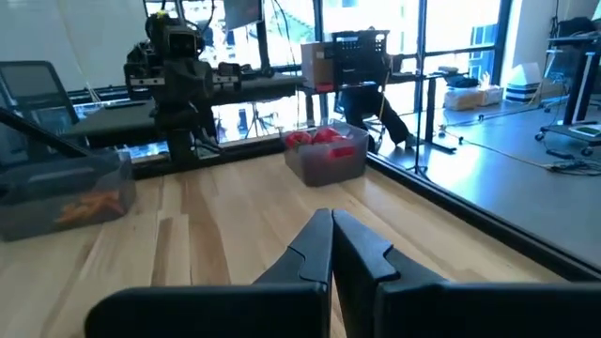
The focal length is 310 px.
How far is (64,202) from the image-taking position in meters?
0.466

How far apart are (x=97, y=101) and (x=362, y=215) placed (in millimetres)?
3179

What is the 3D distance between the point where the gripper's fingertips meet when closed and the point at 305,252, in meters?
0.039

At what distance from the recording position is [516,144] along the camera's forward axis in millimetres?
3112

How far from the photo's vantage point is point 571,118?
323.7cm

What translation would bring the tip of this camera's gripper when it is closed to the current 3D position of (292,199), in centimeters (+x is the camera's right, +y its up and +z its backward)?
(-3.5, -3.2, -41.5)

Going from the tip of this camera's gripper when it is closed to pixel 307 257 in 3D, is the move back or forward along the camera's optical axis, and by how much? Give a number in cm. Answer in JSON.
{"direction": "back", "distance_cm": 4.0}

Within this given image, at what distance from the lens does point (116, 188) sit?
1.609ft

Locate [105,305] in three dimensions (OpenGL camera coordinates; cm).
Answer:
(-2.3, -1.5, -3.4)

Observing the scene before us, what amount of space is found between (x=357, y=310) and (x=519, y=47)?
5.943 metres

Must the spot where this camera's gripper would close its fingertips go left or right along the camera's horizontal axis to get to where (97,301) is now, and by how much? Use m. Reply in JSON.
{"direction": "left", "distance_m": 0.240}

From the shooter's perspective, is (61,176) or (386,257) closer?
(386,257)

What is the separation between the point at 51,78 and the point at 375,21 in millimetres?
3486

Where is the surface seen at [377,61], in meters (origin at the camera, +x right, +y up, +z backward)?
(0.568, 0.873, -2.454)

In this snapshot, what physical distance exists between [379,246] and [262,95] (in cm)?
104.7

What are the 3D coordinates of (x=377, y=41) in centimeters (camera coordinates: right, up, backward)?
(56.5, 101.4, -240.9)

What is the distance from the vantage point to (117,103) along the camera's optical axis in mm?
1357

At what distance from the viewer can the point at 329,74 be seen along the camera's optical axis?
8.006ft

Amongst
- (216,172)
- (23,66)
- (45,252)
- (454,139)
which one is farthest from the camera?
(454,139)

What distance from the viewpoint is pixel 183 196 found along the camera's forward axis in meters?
0.572

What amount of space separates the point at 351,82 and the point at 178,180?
6.748 feet

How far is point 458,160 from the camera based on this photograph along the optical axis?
9.442ft

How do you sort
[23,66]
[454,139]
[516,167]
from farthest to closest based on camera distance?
[454,139] > [516,167] > [23,66]

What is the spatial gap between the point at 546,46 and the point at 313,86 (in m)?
4.502

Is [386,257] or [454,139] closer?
[386,257]

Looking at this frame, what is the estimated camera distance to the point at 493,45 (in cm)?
477.4
